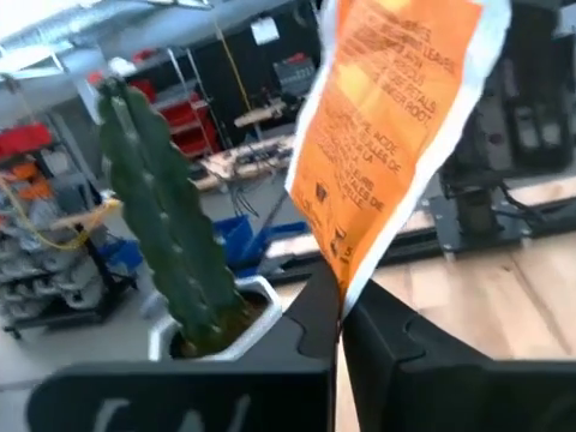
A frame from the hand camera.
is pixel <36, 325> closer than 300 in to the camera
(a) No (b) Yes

b

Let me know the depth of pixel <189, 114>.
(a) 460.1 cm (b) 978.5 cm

a

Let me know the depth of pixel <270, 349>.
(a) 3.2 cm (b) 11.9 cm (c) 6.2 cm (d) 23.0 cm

c

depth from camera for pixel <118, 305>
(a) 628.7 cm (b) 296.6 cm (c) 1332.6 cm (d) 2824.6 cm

b

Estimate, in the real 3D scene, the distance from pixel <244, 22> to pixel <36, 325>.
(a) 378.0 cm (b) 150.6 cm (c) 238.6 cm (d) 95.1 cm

a

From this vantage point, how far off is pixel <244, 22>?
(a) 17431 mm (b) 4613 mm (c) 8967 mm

b

